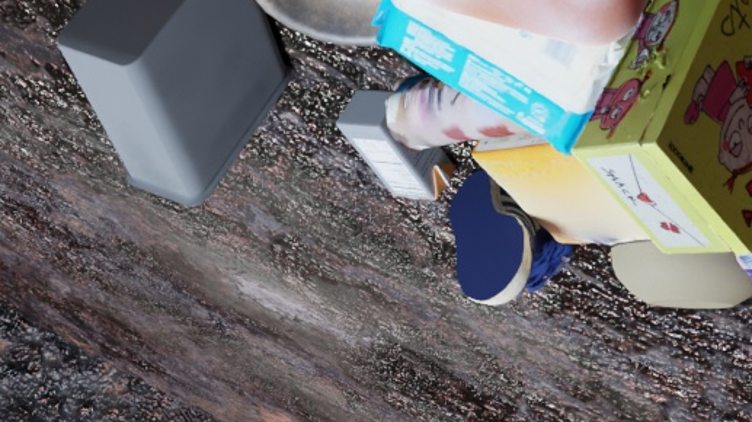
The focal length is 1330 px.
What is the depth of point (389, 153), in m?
1.383
